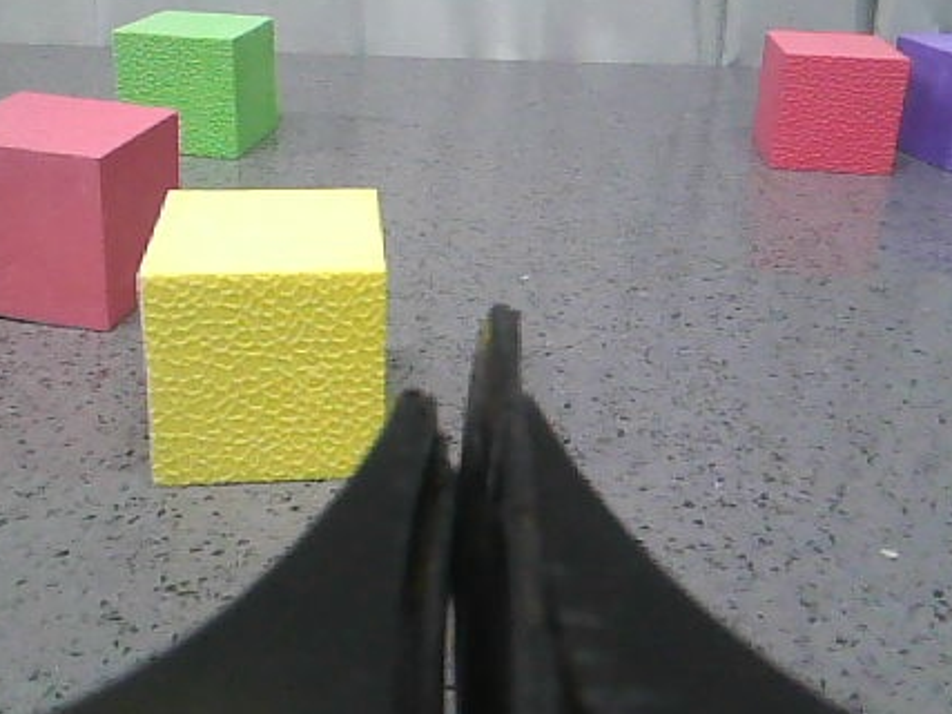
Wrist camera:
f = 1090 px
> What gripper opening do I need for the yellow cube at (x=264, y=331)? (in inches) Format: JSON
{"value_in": 2.3}
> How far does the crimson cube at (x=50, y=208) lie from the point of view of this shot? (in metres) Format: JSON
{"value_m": 0.350}
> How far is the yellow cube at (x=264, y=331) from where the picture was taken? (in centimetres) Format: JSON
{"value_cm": 27.1}
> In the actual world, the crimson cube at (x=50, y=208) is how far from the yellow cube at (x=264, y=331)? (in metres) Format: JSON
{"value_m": 0.119}
